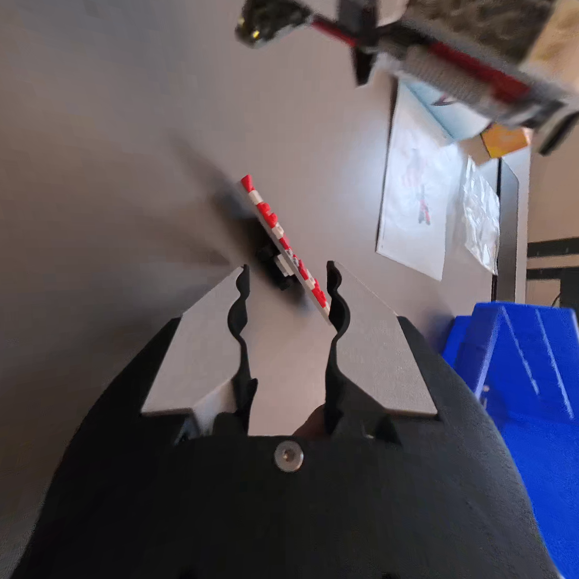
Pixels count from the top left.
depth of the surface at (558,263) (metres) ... 1.939
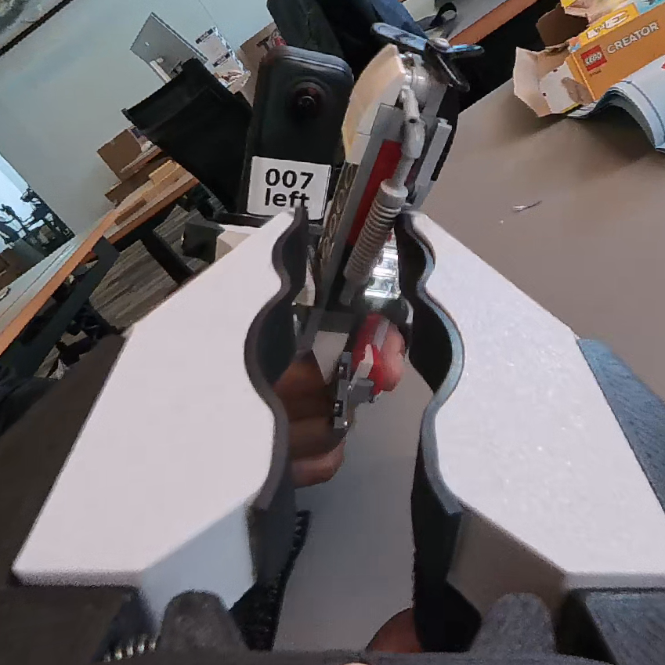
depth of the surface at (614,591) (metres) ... 0.065
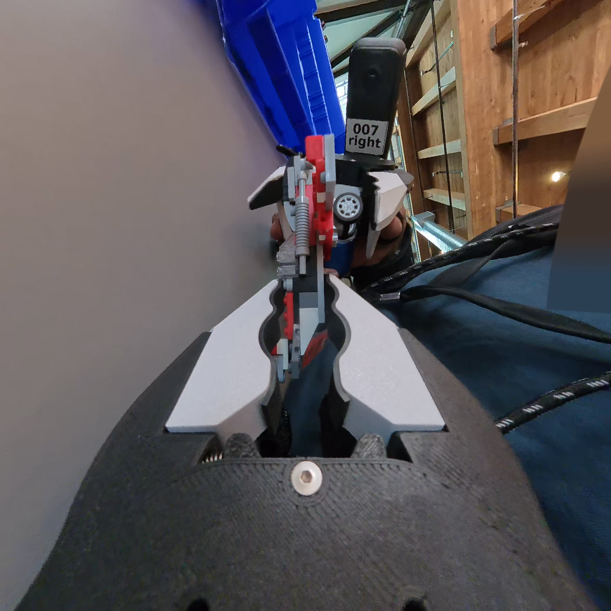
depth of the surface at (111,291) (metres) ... 0.095
